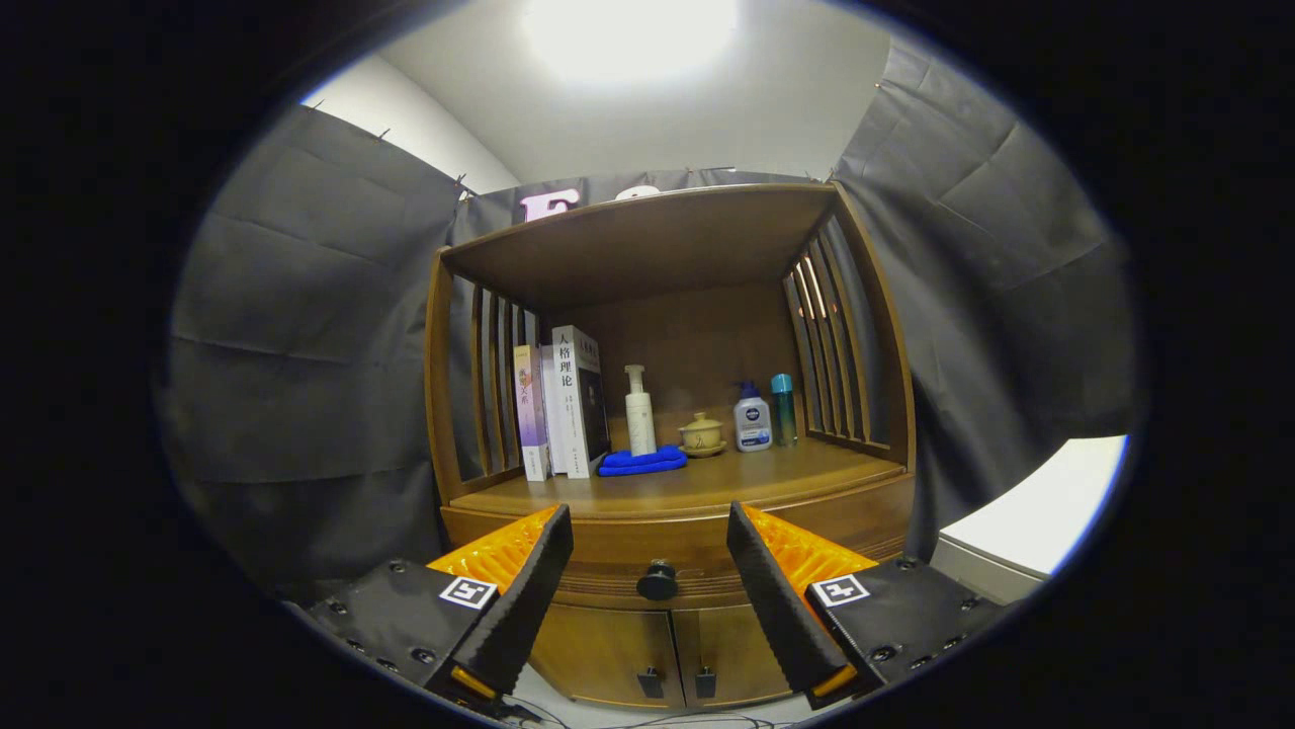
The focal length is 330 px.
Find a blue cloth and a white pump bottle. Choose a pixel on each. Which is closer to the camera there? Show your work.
Blue cloth: pixel (622, 464), depth ≈ 46.5 cm
White pump bottle: pixel (635, 401), depth ≈ 55.2 cm
Compare the depths: 46.5 < 55.2
Closer to the camera: blue cloth
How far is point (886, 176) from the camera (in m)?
0.753
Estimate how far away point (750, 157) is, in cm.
155.6
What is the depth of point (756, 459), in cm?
45.5
